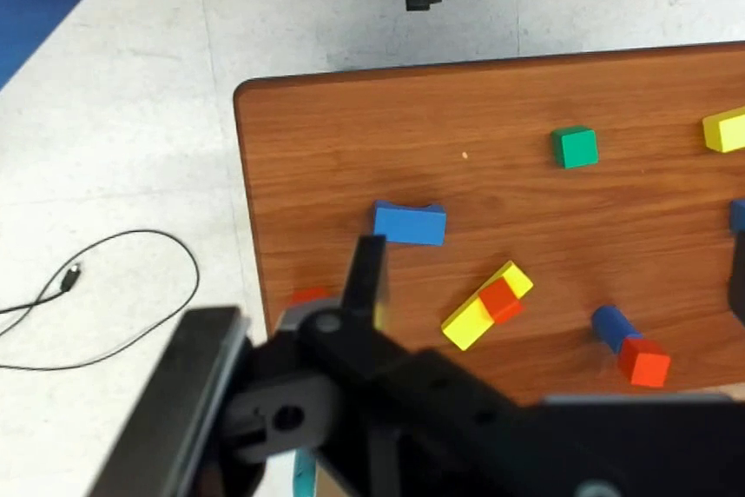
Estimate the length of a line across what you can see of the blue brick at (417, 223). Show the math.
Real size ≈ 6.2 cm
Endpoints: (375, 221), (445, 225)
Size in pixels = sqrt((445 - 375)^2 + (225 - 221)^2) = 70 px
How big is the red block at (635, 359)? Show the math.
Real size ≈ 4.2 cm
Endpoints: (618, 354), (667, 369)
Size in pixels = sqrt((667 - 618)^2 + (369 - 354)^2) = 51 px
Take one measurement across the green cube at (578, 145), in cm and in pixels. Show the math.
Real size ≈ 3.7 cm
Endpoints: (554, 150), (596, 143)
Size in pixels = sqrt((596 - 554)^2 + (150 - 143)^2) = 43 px
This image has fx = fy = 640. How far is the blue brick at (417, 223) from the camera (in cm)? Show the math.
Distance = focal length * real size / size in pixels = 640 * 6.2 / 70 = 56.7 cm
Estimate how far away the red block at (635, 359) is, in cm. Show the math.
Distance = focal length * real size / size in pixels = 640 * 4.2 / 51 = 52.7 cm
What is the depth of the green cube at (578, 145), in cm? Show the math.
Distance = focal length * real size / size in pixels = 640 * 3.7 / 43 = 55.1 cm
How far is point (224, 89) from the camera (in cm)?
127.3
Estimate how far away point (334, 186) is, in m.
0.568
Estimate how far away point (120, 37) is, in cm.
122.2
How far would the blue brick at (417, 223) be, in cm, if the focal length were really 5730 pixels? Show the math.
Distance = focal length * real size / size in pixels = 5730 * 6.2 / 70 = 507.5 cm
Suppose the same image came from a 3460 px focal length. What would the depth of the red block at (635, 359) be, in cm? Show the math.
Distance = focal length * real size / size in pixels = 3460 * 4.2 / 51 = 284.9 cm
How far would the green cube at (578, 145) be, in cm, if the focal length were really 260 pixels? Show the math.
Distance = focal length * real size / size in pixels = 260 * 3.7 / 43 = 22.4 cm
